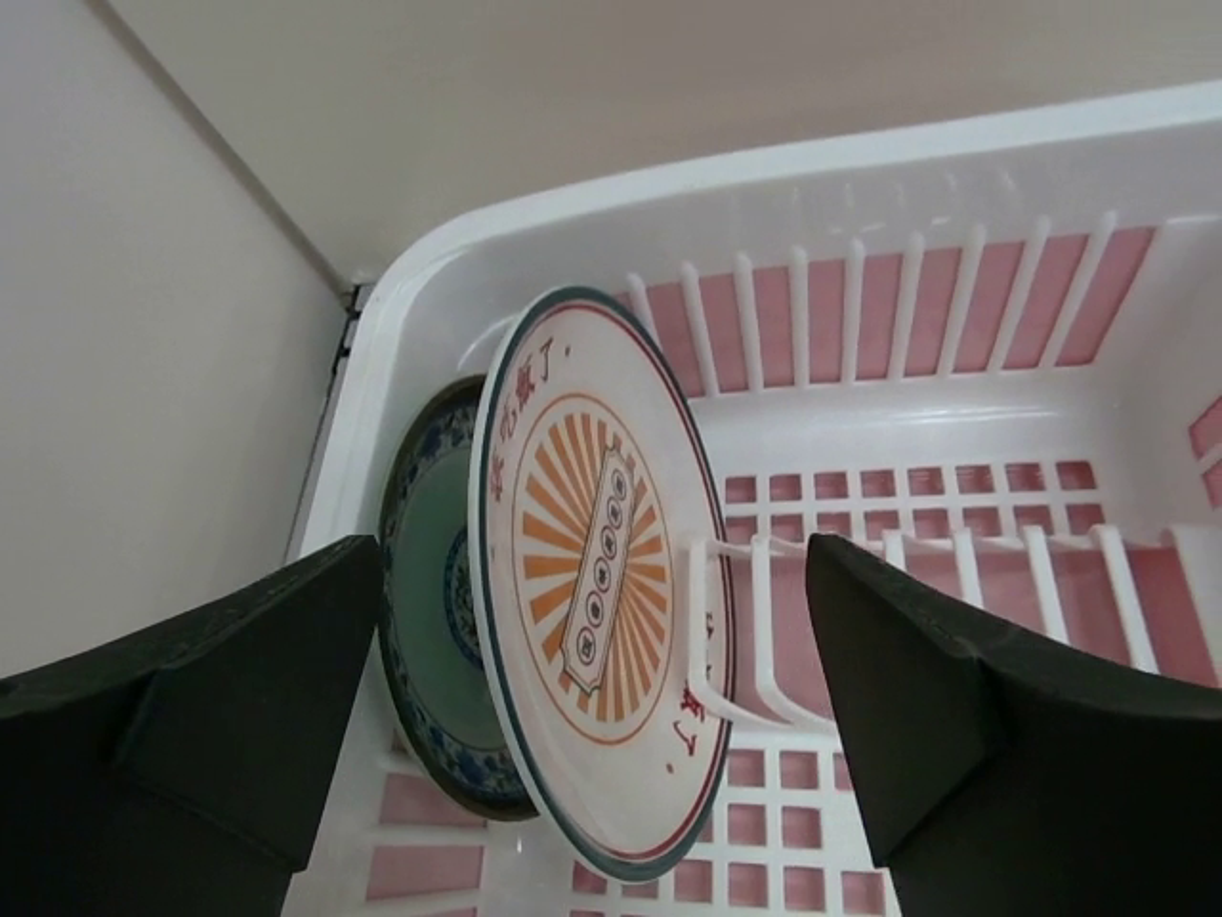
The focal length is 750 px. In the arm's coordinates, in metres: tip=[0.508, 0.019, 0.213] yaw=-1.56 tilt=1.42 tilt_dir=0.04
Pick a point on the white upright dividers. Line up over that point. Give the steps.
White upright dividers: at (766, 631)
Where the gripper would land: (687, 710)
Gap right in the image ≈ 0.031 m
Gap up in the image ≈ 0.026 m
Image right, in the arm's axes = (cos(yaw), sin(yaw)) = (cos(-1.56), sin(-1.56)) = (0.011, -1.000)
Image up, in the arm's axes = (-sin(yaw), cos(yaw)) = (1.000, 0.011)
Move = gap right × image right + gap up × image up = 0.031 × (0.011, -1.000) + 0.026 × (1.000, 0.011) = (0.026, -0.031) m
Target = tip + move = (0.508, 0.019) + (0.026, -0.031) = (0.534, -0.012) m
Length of the move = √(0.026² + (-0.031)²) = 0.040 m
Already lined up (within 0.02 m)? 0.040 ≥ 0.02, so no
